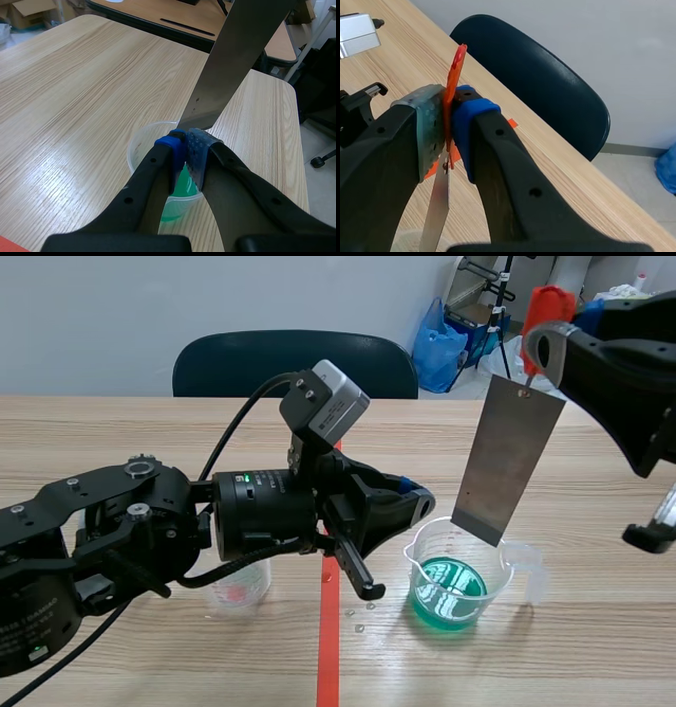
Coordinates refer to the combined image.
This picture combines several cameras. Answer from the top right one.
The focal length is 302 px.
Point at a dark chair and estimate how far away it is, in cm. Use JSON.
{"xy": [542, 75], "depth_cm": 66.6}
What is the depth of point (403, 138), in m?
0.092
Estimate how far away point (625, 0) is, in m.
1.074
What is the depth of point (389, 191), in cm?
8.7
